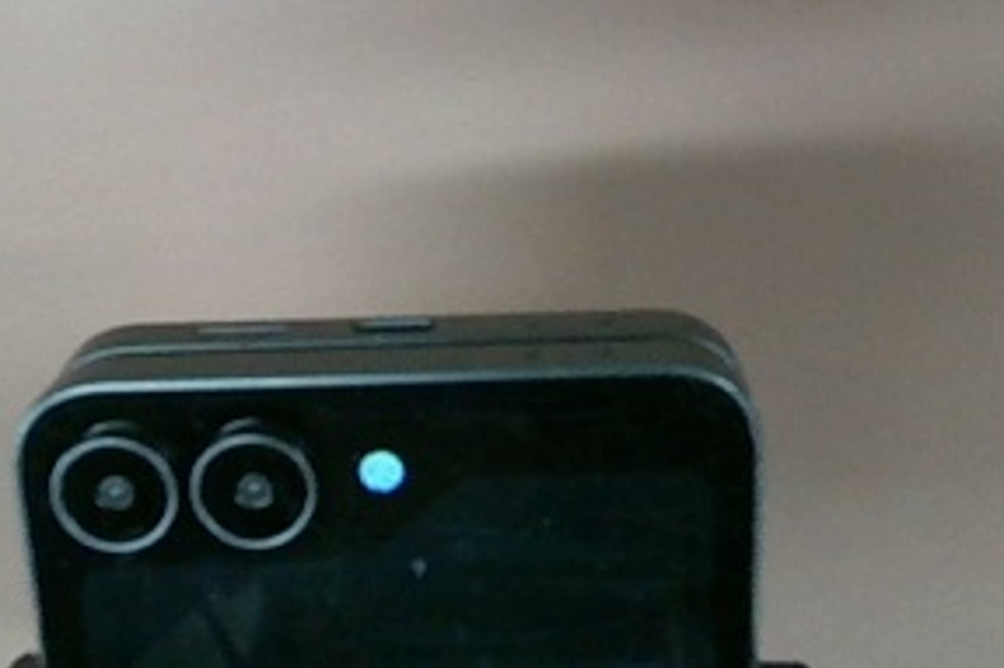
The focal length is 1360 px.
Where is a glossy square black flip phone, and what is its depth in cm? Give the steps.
Pixel: (397, 585)
Endpoints: (50, 666), (753, 666)
Apparent size = 753 - 50 = 703 px
Real size ≈ 7.2 cm
Distance = focal length × real size / apparent size = 1360 × 7.2 / 703 = 13.9 cm
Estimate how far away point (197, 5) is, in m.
0.266
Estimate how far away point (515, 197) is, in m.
0.275
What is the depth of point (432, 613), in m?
0.137
